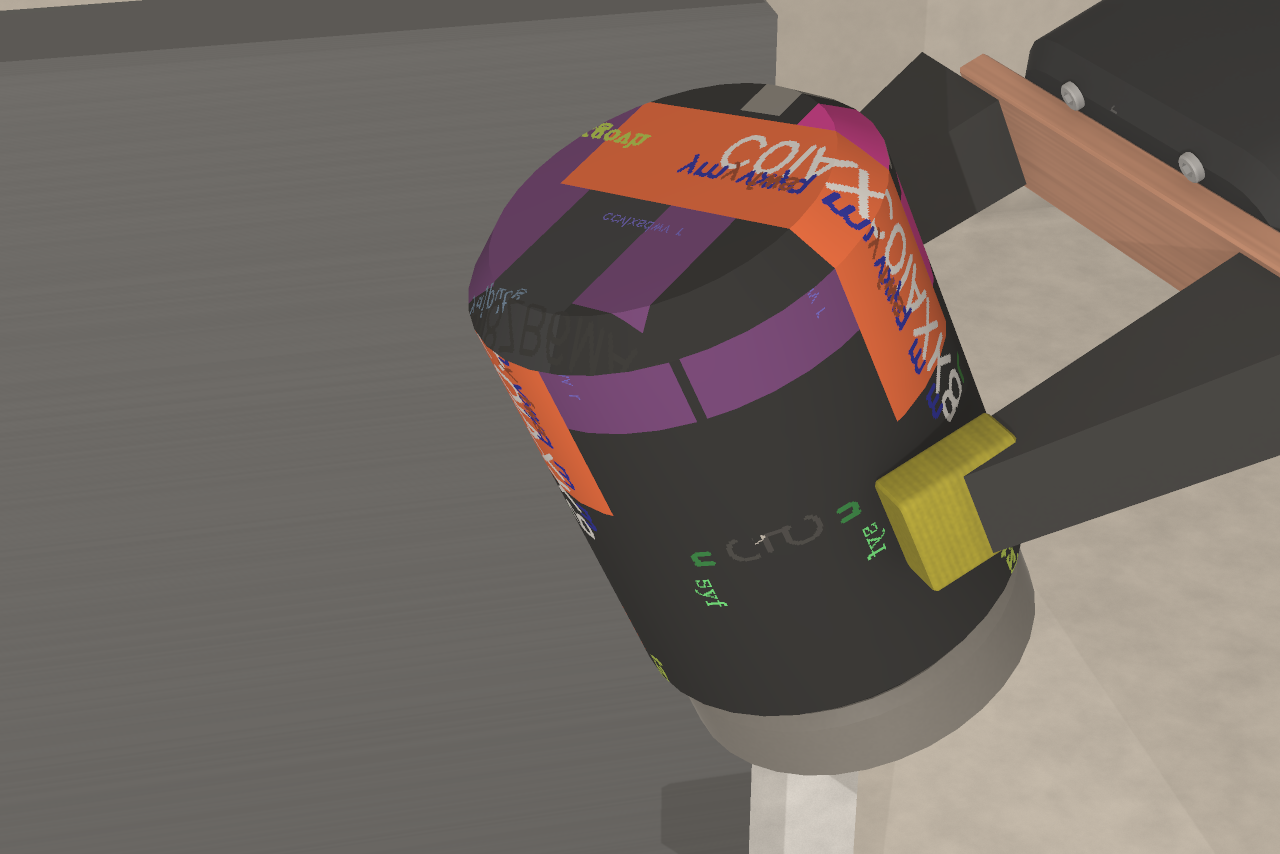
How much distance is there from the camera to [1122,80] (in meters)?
0.38

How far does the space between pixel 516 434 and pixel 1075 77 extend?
1.962ft

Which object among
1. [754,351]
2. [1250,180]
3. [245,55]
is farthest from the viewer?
[245,55]

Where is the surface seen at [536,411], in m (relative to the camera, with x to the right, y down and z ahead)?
(-0.015, -0.002, 0.342)

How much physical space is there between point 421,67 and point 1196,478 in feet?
1.91

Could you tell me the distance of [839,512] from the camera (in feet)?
1.12

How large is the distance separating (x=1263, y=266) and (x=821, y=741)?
10.2 centimetres

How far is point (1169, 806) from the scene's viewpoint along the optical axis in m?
2.14

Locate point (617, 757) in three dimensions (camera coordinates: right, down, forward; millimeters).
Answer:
(-10, 153, 1068)

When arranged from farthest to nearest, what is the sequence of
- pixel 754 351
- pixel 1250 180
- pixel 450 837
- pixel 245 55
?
pixel 450 837 > pixel 245 55 > pixel 1250 180 > pixel 754 351

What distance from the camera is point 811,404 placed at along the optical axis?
0.33 m

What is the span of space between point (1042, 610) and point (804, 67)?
98.9 cm

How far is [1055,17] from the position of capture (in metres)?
3.14

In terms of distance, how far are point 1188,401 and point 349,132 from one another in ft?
1.96

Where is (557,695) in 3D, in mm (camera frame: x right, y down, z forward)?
(-37, 121, 1042)

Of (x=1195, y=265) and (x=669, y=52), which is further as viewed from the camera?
(x=669, y=52)

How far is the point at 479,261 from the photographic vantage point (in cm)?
35.6

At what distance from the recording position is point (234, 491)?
952 mm

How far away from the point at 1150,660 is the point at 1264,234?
2.05 m

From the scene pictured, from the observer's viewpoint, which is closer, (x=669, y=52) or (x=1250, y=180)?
(x=1250, y=180)

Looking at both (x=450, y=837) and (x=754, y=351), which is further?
(x=450, y=837)

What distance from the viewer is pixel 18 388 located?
90.7 cm

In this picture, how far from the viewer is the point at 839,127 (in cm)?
34.0
